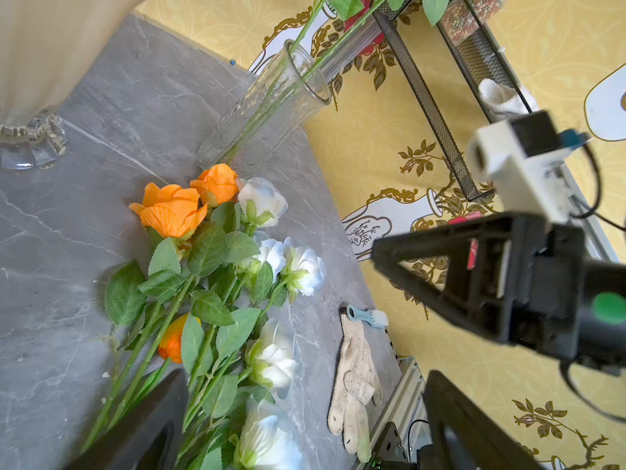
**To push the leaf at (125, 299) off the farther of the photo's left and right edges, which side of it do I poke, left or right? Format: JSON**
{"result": "left"}

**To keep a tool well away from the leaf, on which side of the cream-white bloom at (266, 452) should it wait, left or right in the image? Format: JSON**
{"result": "right"}

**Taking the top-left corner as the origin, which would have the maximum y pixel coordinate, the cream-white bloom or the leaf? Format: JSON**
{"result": "the cream-white bloom"}

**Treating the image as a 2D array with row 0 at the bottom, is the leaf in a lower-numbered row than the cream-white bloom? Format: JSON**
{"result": "no"}

